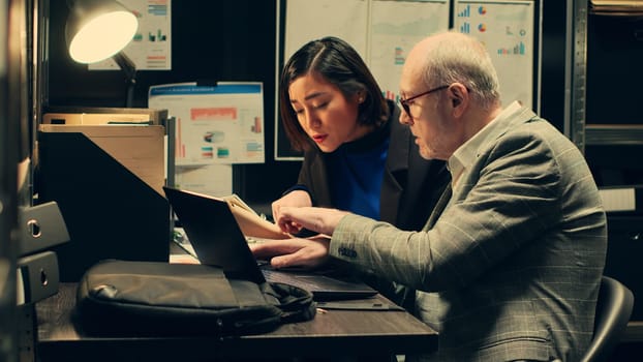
farther from camera: the woman with dark hair or the open laptop? -> The woman with dark hair, by depth.
farther from camera: the dark blazer near [397, 182] or the white paper document near [214, 121]? -> The white paper document, by depth.
farther from camera: the man's eyeglasses or the black bag? -> The man's eyeglasses, by depth.
Actual length of the black bag, please. [metres] -> It measures roughly 0.36 m.
